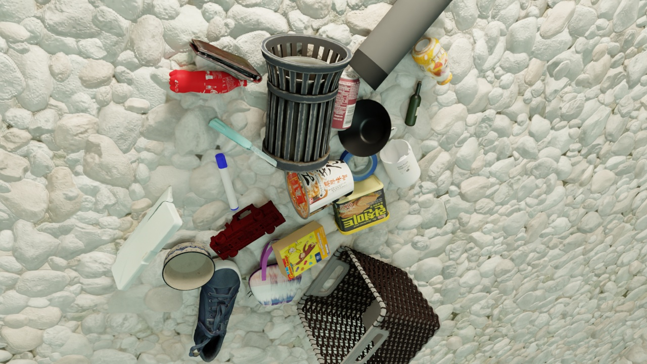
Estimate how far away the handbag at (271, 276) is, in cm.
117.0
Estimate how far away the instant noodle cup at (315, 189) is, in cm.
103.9
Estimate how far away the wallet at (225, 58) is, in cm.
82.7
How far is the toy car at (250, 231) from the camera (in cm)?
106.2
